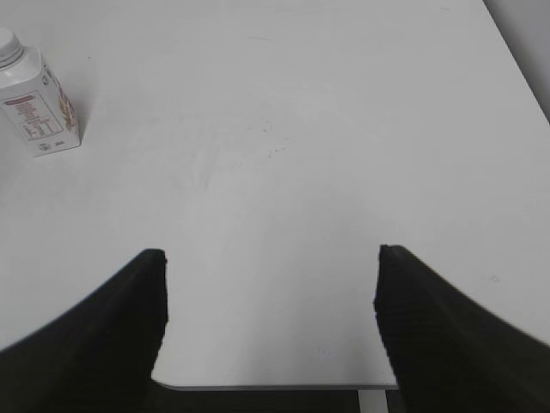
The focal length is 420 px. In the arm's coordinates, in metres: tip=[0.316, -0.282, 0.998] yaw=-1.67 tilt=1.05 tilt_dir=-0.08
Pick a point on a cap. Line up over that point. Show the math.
Cap: pixel (9, 47)
Where the gripper would land: (276, 411)
Gap right in the image ≈ -0.227 m
Gap up in the image ≈ 0.268 m
Image right, in the arm's axes = (cos(yaw), sin(yaw)) = (cos(-1.67), sin(-1.67)) = (-0.099, -0.995)
Image up, in the arm's axes = (-sin(yaw), cos(yaw)) = (0.995, -0.099)
Move = gap right * image right + gap up * image up = -0.227 * (-0.099, -0.995) + 0.268 * (0.995, -0.099) = (0.289, 0.199) m
Goal = tip + move = (0.316, -0.282) + (0.289, 0.199) = (0.605, -0.083) m
Length of the move = sqrt(0.289^2 + 0.199^2) = 0.351 m
Lined up before moving (within 0.02 m)? 0.351 >= 0.02, so no
